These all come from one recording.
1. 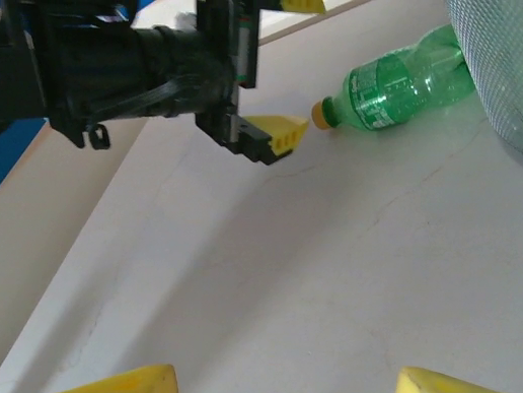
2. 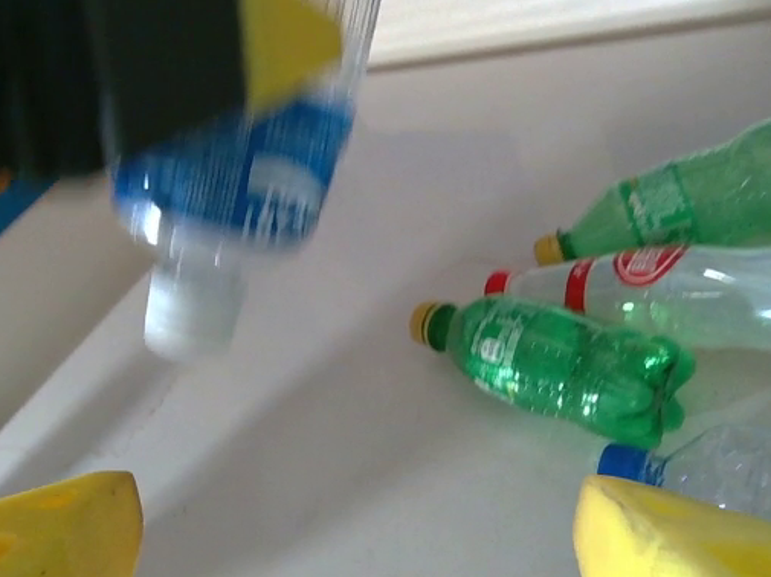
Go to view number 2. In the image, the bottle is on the right.
